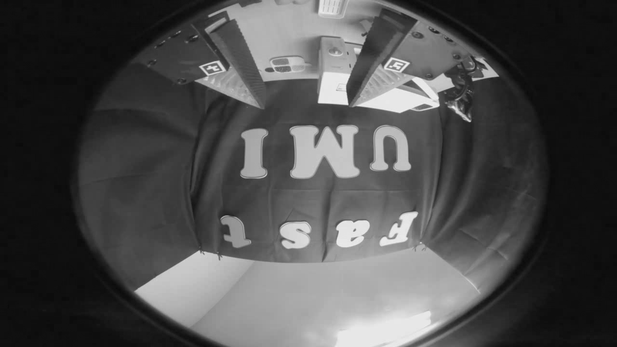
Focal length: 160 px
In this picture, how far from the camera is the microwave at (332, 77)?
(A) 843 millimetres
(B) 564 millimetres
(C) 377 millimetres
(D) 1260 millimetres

(C) 377 millimetres

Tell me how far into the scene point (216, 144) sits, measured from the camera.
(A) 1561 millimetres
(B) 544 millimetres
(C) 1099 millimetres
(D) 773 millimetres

(D) 773 millimetres

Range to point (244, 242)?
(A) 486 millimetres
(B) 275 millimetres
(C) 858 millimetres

(C) 858 millimetres

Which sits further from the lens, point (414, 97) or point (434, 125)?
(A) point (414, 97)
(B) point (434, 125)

(B) point (434, 125)

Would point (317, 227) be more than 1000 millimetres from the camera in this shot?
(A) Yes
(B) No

(B) No

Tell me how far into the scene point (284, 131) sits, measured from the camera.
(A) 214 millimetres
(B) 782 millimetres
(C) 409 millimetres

(B) 782 millimetres

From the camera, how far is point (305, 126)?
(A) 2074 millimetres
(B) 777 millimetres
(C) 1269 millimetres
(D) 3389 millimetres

(B) 777 millimetres

